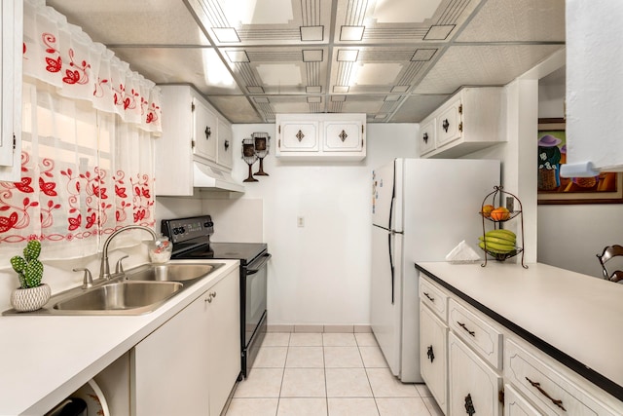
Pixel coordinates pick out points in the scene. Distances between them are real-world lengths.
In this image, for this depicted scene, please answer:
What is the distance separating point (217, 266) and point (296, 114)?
1610 mm

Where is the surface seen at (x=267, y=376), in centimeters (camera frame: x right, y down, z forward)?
(-34, 131, 236)

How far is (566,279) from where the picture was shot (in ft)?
5.52

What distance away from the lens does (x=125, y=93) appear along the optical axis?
176 cm

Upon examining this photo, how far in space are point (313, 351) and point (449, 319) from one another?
149 centimetres

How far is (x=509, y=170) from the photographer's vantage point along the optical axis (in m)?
2.15

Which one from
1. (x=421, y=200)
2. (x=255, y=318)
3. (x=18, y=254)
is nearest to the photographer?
(x=18, y=254)

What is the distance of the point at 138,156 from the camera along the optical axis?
1.90 metres

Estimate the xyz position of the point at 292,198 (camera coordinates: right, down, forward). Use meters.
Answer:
(-0.20, -0.10, 3.21)

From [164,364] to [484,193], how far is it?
7.21 feet

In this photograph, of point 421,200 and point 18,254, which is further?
point 421,200

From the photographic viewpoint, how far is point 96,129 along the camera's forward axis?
5.16ft

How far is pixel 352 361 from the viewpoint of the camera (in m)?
2.59

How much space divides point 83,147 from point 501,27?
83.7 inches

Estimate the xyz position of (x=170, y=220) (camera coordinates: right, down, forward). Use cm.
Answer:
(-112, 10, 241)

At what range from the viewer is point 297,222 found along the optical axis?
3.21 metres

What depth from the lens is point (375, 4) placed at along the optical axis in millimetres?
1319

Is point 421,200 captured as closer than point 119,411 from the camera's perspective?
No

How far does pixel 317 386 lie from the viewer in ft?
7.34

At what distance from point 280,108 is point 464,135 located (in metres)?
1.55

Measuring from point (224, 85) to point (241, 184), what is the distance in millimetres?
1184

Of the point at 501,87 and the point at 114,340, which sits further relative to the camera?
the point at 501,87

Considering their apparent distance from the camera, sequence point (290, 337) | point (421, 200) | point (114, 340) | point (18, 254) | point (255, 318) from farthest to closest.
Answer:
point (290, 337) → point (255, 318) → point (421, 200) → point (18, 254) → point (114, 340)
